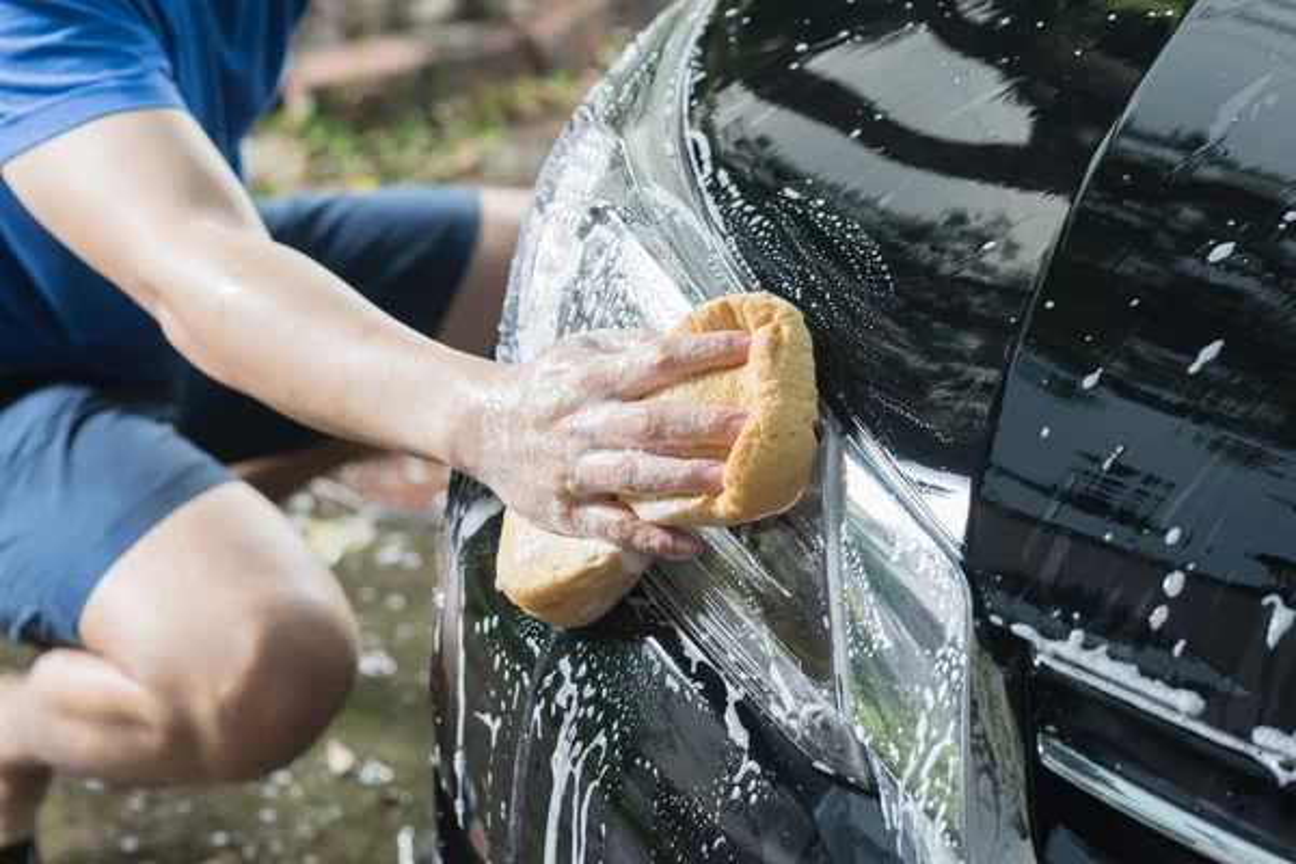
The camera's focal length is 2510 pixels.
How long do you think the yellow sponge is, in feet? Roughly 0.7 feet.
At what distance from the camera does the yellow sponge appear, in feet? The camera is 4.2 feet from the yellow sponge.
